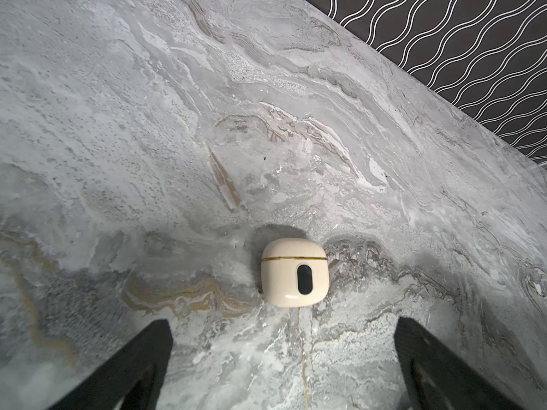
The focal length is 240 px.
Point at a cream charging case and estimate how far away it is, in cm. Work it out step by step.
Pixel: (294, 265)
Edge pixels: (261, 273), (328, 271)
Apparent size = √((328 − 261)² + (273 − 271)²) = 67 px
Real size ≈ 5.1 cm
Distance = focal length × real size ÷ apparent size = 240 × 5.1 ÷ 67 = 18.3 cm
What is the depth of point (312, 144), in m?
0.248
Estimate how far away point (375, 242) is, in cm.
24.6
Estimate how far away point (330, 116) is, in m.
0.277
